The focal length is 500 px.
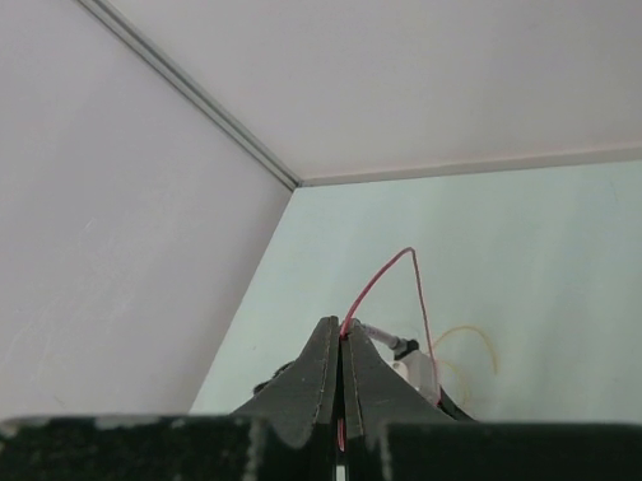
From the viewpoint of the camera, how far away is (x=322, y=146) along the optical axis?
1.01 m

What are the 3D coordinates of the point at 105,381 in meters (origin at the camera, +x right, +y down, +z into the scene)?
(-0.391, 0.256, 0.907)

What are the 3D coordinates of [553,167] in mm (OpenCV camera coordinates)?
(352, -111, 740)

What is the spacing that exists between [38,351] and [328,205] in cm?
58.8

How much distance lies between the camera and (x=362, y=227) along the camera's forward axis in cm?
94.1

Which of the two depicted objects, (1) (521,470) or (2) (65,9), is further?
(2) (65,9)

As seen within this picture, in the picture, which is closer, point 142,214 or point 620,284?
point 620,284

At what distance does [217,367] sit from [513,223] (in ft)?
2.05

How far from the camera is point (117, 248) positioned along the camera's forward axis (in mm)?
923

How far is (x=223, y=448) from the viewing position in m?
0.03

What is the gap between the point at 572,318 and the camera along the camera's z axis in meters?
0.60

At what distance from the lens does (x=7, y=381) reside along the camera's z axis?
0.80m

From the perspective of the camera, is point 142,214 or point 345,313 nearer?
point 345,313

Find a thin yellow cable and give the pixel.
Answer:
[488,342]

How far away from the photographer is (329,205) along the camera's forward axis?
104.9 cm

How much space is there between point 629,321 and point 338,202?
603mm

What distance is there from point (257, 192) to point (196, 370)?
16.08 inches

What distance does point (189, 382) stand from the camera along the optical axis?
1020mm
